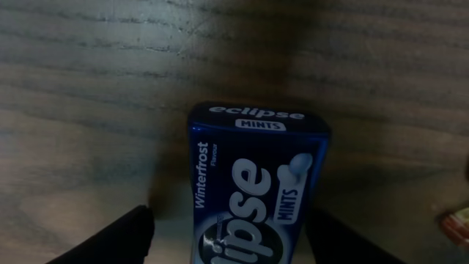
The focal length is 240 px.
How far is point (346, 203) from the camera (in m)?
0.095
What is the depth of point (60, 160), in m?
0.093
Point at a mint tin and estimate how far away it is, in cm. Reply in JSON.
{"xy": [256, 191], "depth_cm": 6.6}
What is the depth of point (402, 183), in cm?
9.0
